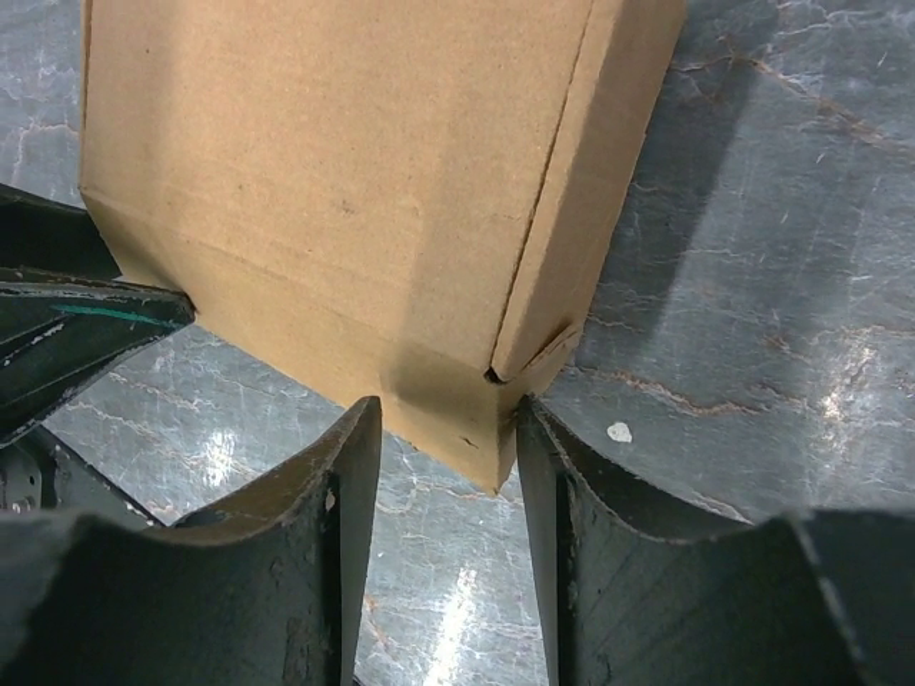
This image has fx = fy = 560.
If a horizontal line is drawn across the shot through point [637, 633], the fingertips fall above it.
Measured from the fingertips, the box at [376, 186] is 60mm away.
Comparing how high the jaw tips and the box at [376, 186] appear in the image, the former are lower.
